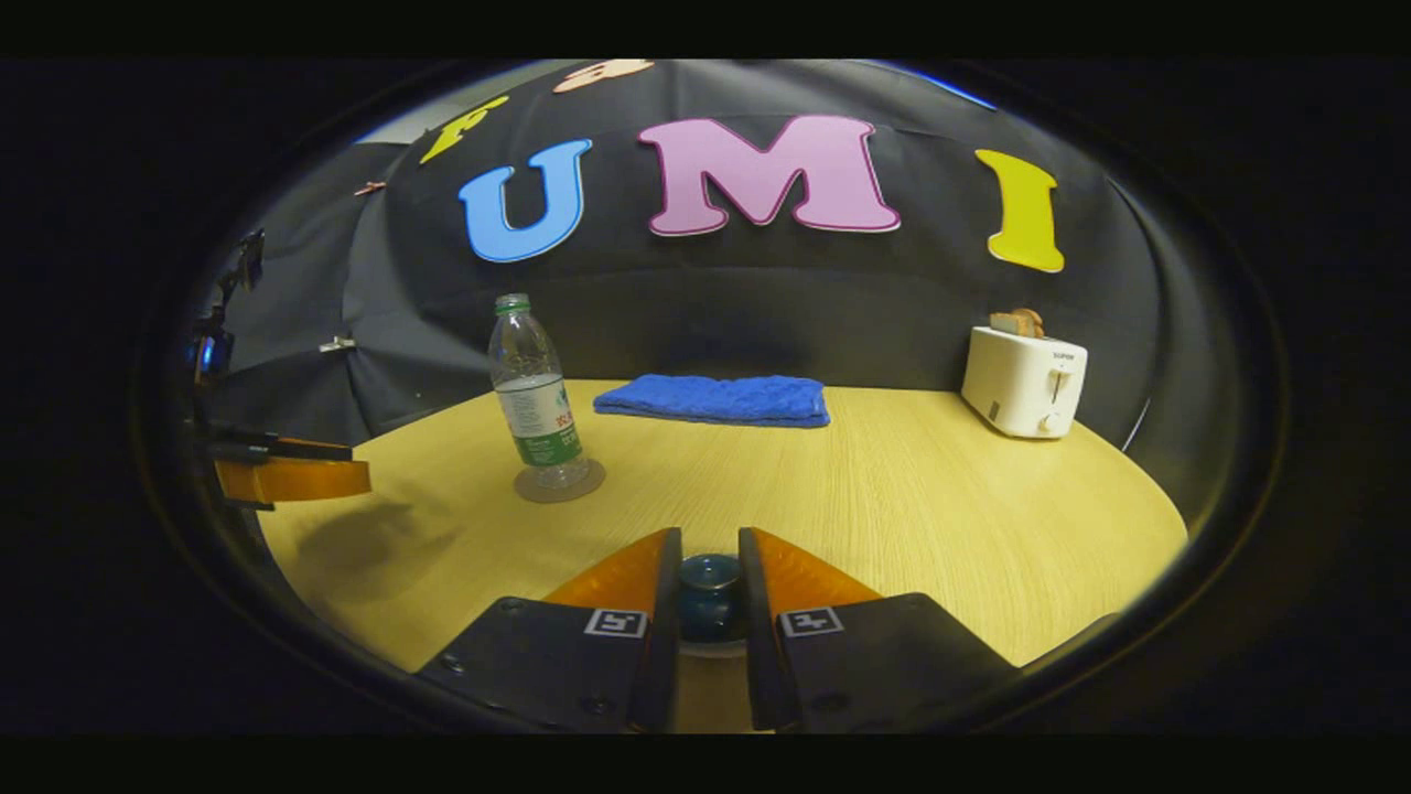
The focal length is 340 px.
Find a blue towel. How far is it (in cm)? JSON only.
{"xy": [776, 400], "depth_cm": 46.1}
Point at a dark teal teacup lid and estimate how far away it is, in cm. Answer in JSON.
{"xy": [708, 569], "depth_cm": 11.6}
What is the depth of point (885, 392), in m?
0.523
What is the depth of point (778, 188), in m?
0.336
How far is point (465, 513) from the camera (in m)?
0.242
